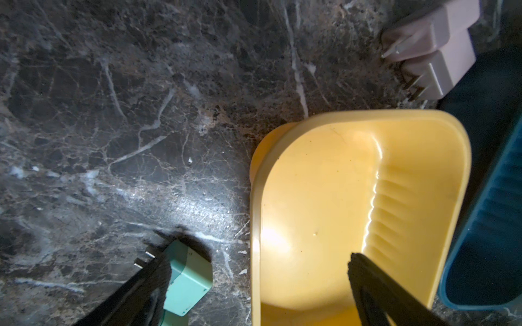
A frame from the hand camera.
I need to move sideways to line up with the yellow tray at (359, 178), and the move is 106 mm to the right.
